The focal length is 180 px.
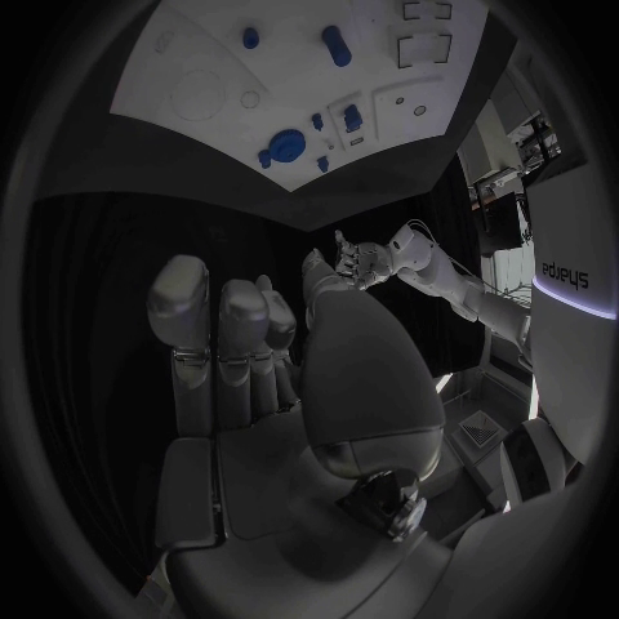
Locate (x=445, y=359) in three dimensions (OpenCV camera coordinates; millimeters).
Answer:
(1154, 337, 1127)

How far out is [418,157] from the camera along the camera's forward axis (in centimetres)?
32.4

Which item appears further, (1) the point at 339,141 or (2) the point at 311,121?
(1) the point at 339,141

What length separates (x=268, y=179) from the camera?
1.091 ft

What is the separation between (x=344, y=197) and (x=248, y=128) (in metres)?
0.413

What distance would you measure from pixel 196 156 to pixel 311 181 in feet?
0.883

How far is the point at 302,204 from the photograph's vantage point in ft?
1.638

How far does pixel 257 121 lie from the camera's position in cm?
18.0

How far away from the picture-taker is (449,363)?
1.116m

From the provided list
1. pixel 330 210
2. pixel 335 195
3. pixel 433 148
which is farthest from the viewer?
pixel 330 210

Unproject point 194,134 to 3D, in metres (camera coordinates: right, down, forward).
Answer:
(-0.148, -0.185, 0.157)

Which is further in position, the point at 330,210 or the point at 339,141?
the point at 330,210

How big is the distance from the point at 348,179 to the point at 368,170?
0.186 feet

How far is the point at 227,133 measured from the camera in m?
0.180

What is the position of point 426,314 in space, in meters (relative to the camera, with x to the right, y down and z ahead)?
(0.912, 0.035, 1.121)

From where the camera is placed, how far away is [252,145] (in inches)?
8.64

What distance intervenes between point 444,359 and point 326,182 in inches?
56.50

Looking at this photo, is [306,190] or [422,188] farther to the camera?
[422,188]

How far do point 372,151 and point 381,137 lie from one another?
46mm

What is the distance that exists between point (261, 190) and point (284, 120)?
0.605 ft

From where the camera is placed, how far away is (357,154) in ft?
0.993

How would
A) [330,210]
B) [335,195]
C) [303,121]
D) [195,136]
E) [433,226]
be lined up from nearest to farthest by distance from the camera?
[195,136], [303,121], [335,195], [330,210], [433,226]

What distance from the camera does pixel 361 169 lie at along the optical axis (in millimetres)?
369
